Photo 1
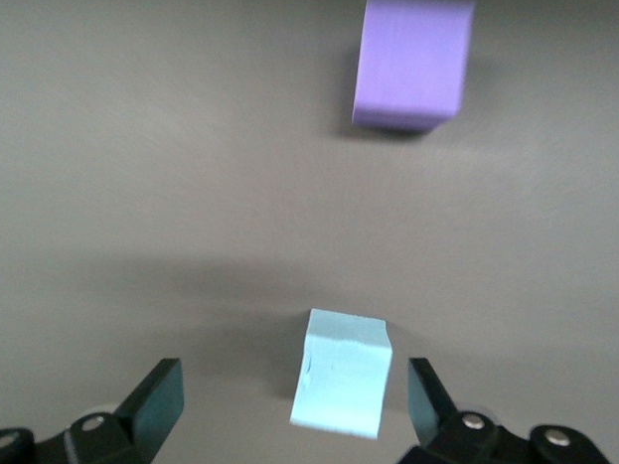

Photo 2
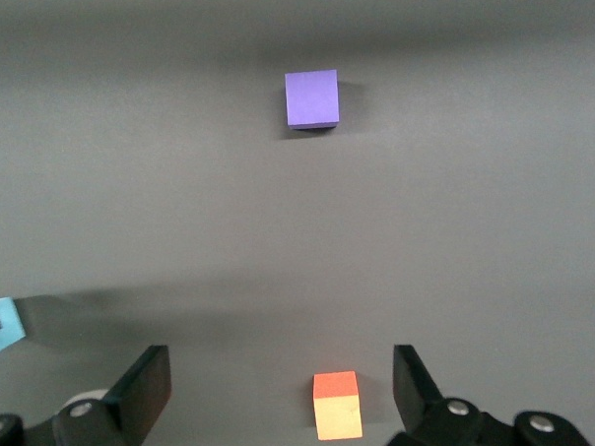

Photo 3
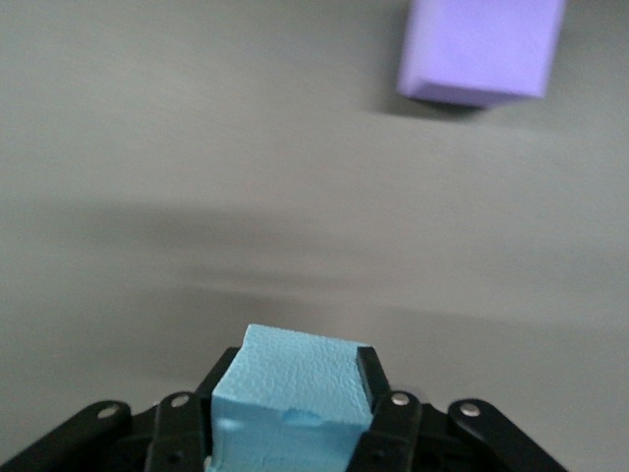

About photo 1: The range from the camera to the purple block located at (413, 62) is 237 millimeters.
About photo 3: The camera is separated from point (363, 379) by 135 millimeters.
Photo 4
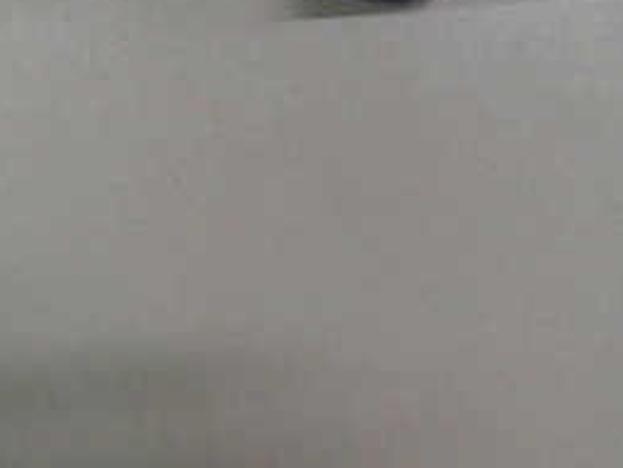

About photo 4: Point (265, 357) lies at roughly 512 millimeters from the camera.
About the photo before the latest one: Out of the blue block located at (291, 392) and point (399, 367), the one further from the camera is point (399, 367).
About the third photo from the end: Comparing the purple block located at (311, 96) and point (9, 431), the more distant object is the purple block located at (311, 96).
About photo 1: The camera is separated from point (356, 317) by 305 millimeters.
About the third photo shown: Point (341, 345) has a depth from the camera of 159 millimeters.
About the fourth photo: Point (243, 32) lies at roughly 489 millimeters from the camera.
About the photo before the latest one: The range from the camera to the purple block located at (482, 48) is 199 millimeters.
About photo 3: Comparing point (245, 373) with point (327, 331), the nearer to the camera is point (245, 373).
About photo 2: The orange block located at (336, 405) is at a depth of 506 millimeters.
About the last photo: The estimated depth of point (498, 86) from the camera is 484 millimeters.
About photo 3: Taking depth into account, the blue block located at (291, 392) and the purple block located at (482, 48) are 193 millimeters apart.
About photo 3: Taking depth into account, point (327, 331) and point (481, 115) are 189 millimeters apart.
